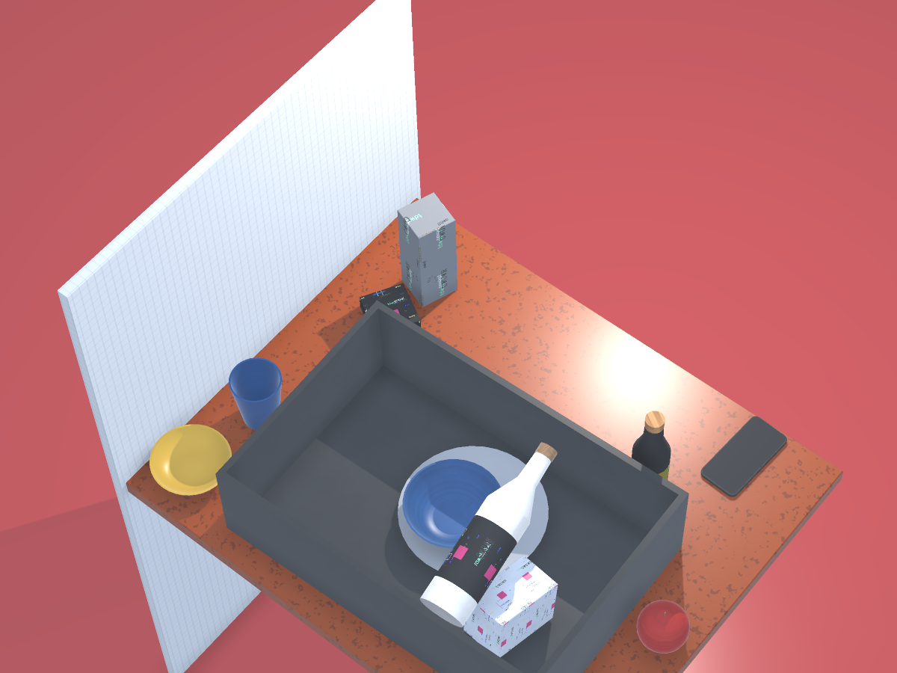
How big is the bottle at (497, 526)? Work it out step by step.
Physical size ≈ 30.8 cm
Edges: (439, 616), (550, 446)
Size in the image = √((550 - 439)² + (616 - 446)²) = 203 px
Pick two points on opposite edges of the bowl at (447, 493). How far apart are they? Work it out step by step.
Physical size ≈ 14.6 cm
Edges: (416, 533), (472, 462)
Size in the image = √((472 - 416)² + (533 - 462)²) = 90 px
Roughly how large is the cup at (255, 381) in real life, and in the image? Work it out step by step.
Physical size ≈ 9.8 cm
Edges: (246, 360), (270, 414)
Size in the image = √((270 - 246)² + (414 - 360)²) = 59 px
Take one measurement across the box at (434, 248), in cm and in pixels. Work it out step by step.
Physical size ≈ 9.7 cm
Edges: (399, 251), (455, 247)
Size in the image = √((455 - 399)² + (251 - 247)²) = 56 px
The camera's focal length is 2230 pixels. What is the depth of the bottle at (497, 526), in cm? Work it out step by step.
Distance = focal length · physical size / size in the image = 2230 · 30.8 / 203 = 338.3 cm
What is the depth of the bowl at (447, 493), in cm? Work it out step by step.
Distance = focal length · physical size / size in the image = 2230 · 14.6 / 90 = 361.8 cm
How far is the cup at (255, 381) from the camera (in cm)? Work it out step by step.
Distance = focal length · physical size / size in the image = 2230 · 9.8 / 59 = 370.4 cm
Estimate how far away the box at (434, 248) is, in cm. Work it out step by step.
Distance = focal length · physical size / size in the image = 2230 · 9.7 / 56 = 386.3 cm
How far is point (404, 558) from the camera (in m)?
3.500
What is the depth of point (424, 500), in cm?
353.9
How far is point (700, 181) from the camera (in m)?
4.823
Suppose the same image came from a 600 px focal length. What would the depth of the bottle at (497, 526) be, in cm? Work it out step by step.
Distance = focal length · physical size / size in the image = 600 · 30.8 / 203 = 91.0 cm
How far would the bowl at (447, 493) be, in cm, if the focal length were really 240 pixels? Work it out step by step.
Distance = focal length · physical size / size in the image = 240 · 14.6 / 90 = 38.9 cm
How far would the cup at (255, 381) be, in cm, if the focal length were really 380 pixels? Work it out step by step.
Distance = focal length · physical size / size in the image = 380 · 9.8 / 59 = 63.1 cm
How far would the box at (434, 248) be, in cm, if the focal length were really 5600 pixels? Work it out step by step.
Distance = focal length · physical size / size in the image = 5600 · 9.7 / 56 = 970.0 cm
